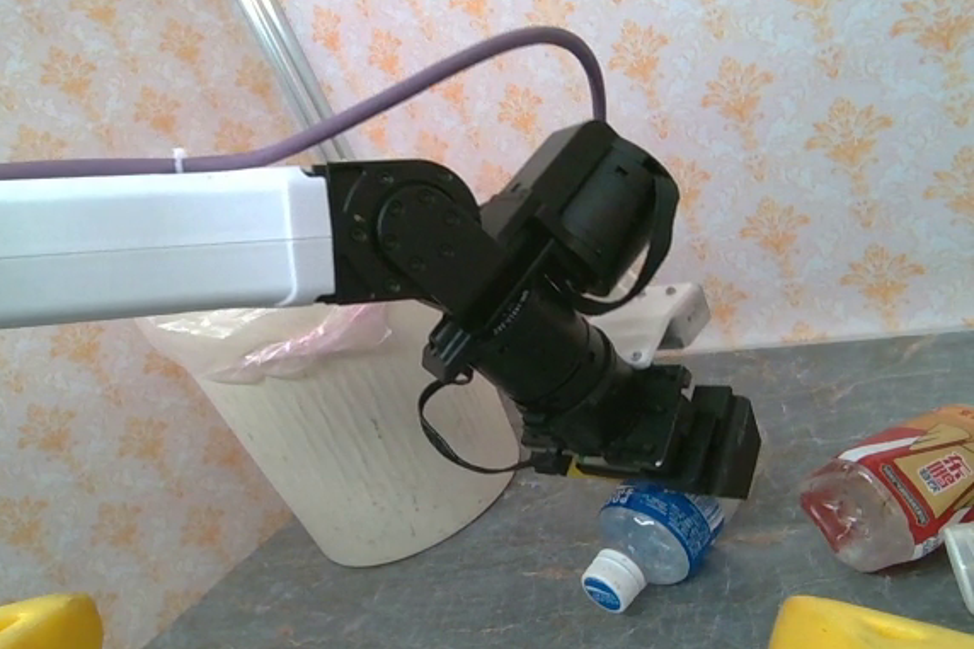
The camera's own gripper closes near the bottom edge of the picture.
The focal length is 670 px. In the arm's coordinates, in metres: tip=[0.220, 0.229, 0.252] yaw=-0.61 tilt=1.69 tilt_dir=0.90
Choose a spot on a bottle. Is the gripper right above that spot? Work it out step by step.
Bottle: pixel (658, 528)
Where the gripper would land: below the picture
Offset right in the picture: about 0.052 m
Offset up in the picture: about 0.255 m
Picture right, in the arm's axes = (cos(yaw), sin(yaw)) = (cos(-0.61), sin(-0.61)) = (0.820, -0.573)
Picture up, in the arm's axes = (-sin(yaw), cos(yaw)) = (0.573, 0.820)
Move = offset right * picture right + offset up * picture up = 0.052 * (0.820, -0.573) + 0.255 * (0.573, 0.820) = (0.189, 0.179) m
Goal = tip + move = (0.220, 0.229) + (0.189, 0.179) = (0.409, 0.408) m
Length of the move = sqrt(0.189^2 + 0.179^2) = 0.260 m
Lined up (within 0.02 m)? 0.260 >= 0.02, so no
